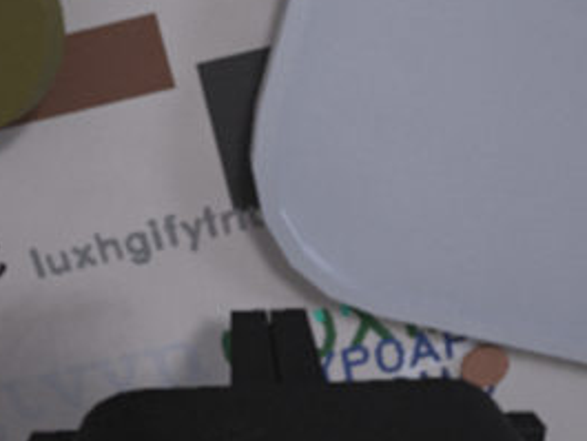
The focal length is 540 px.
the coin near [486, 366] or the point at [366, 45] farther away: The coin near [486, 366].
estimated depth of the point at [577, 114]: 18.9 centimetres.
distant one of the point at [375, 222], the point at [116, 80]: The point at [375, 222].
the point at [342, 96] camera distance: 17.6 centimetres.
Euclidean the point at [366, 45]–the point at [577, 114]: 7.7 centimetres.
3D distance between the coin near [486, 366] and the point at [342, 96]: 12.2 centimetres.
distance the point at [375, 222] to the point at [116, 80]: 10.1 centimetres.
